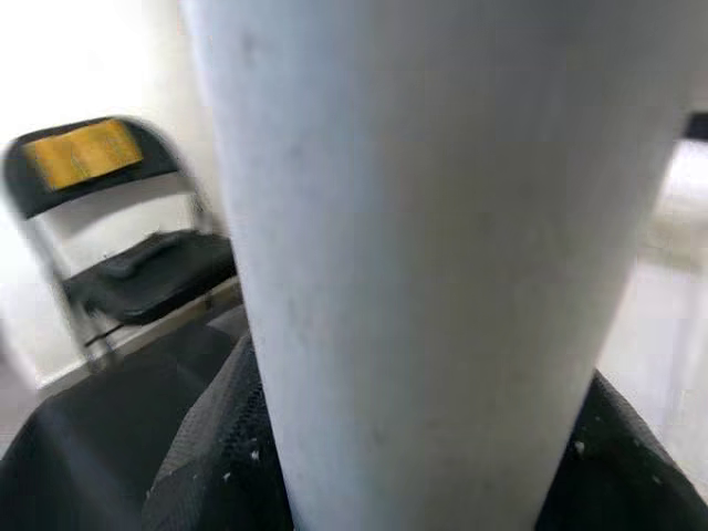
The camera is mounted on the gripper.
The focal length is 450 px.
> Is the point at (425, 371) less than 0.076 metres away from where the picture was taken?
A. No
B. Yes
B. Yes
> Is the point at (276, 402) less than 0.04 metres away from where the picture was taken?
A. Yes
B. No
B. No
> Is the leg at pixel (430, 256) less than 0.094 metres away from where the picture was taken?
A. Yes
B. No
A. Yes
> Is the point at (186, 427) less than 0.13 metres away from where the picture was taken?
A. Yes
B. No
A. Yes
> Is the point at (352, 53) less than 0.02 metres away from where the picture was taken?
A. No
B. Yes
A. No
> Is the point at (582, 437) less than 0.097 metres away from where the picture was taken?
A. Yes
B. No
A. Yes
